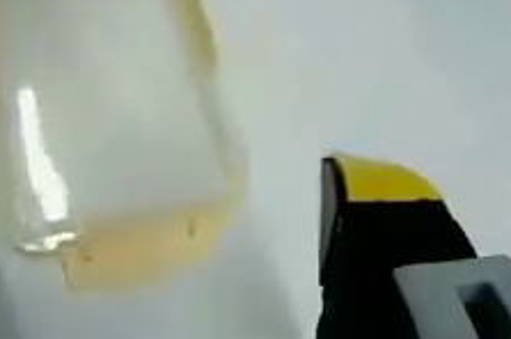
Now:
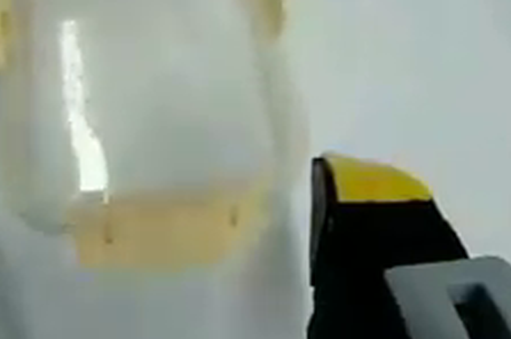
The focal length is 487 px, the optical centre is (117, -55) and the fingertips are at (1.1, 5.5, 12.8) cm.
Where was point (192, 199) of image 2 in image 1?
[154, 217]
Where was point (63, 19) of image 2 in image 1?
[25, 73]
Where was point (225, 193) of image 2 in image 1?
[182, 210]
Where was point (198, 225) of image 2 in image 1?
[163, 239]
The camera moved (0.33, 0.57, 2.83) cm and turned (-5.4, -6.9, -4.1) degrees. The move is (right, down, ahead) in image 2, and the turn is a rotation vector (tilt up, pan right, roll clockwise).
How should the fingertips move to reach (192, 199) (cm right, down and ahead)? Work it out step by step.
Same point in image 1: (154, 217)
Lens distortion: too large to triangulate
Depth by eye ≈ 15.3 cm
Right of the camera ≈ 2.6 cm
Down from the camera ≈ 8.9 cm
Offset = (right, down, depth) − fingertips = (2.6, 8.9, 15.3) − (1.1, 5.5, 12.8) = (1.5, 3.4, 2.5) cm
Between the fingers? no
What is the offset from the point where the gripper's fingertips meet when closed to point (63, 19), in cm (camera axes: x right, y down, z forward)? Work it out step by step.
Same point in image 1: (25, 73)
Lens distortion: too large to triangulate
Depth by eye ≈ 19.3 cm
Right of the camera = (x − centre x) × depth / focal length = (63 − 117) × 19.3 / 487 = -2.1 cm
Down from the camera = (y − centre y) × depth / focal length = (19 − (-55)) × 19.3 / 487 = 2.9 cm
Offset = (right, down, depth) − fingertips = (-2.1, 2.9, 19.3) − (1.1, 5.5, 12.8) = (-3.2, -2.6, 6.5) cm
Between the fingers? no
